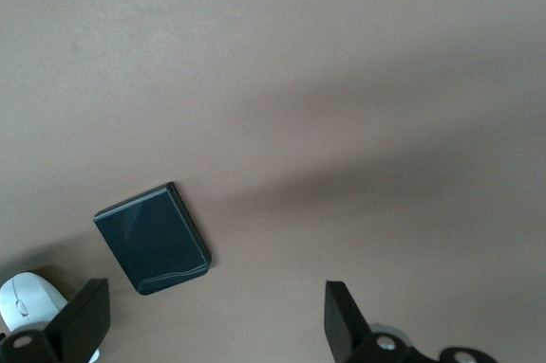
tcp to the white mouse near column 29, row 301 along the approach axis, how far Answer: about 14 cm
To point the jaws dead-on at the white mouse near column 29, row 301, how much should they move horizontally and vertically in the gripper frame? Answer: left: 17 cm / down: 8 cm
